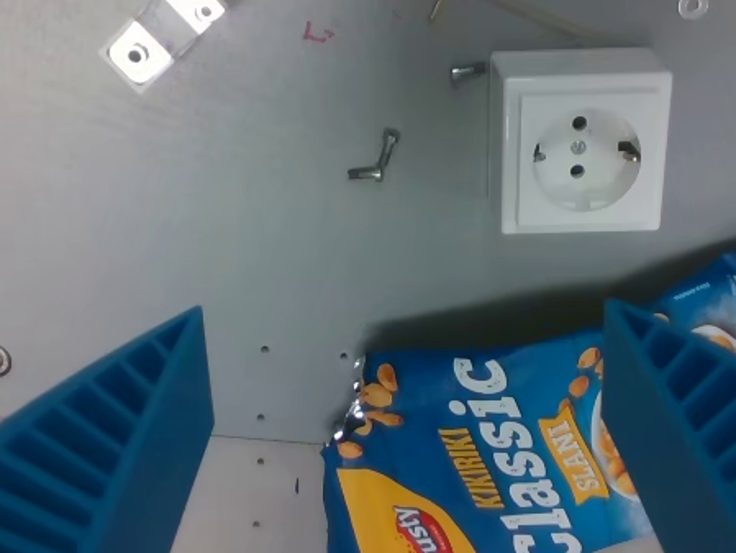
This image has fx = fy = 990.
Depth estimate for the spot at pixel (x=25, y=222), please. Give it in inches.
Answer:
Approximately 16.9 in.
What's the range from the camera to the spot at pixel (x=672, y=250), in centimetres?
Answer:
Maybe 43.0 cm.
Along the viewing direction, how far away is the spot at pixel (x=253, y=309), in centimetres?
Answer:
Close to 44.6 cm.
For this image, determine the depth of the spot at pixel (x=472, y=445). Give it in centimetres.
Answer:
The camera is 42.6 cm from the spot at pixel (x=472, y=445).
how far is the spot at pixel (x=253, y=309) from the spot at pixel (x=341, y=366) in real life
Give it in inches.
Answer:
They're about 1.9 in apart.
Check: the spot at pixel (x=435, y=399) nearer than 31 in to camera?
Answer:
Yes.
